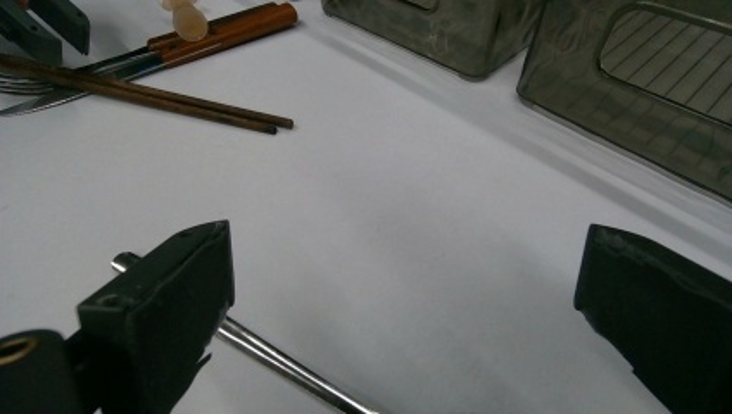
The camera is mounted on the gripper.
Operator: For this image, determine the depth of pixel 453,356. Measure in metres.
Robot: Approx. 0.127 metres.
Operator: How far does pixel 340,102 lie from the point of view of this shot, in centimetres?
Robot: Approx. 21.7 centimetres.
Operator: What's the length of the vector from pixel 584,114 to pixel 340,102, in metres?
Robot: Approx. 0.127 metres.
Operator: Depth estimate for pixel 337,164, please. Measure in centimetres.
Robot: Approx. 18.7 centimetres.
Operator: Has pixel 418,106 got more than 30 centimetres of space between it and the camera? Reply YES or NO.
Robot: NO.
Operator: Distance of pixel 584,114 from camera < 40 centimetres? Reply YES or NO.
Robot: YES.
